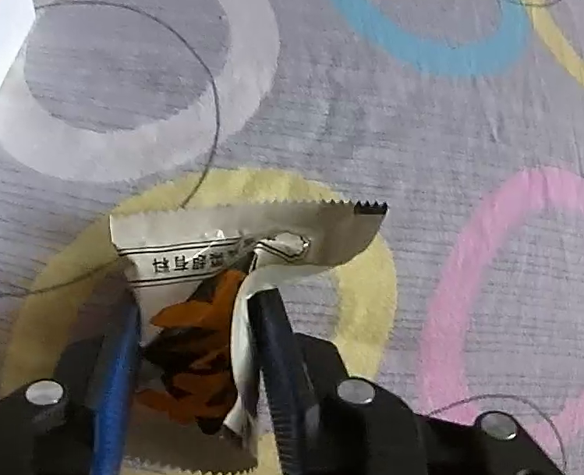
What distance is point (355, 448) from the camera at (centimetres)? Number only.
7.5
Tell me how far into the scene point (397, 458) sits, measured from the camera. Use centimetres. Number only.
6.8
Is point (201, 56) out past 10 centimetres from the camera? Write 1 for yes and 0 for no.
1
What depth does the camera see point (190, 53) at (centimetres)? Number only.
15.0
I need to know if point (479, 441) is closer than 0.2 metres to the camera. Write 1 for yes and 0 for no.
1
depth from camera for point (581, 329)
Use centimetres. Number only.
15.0
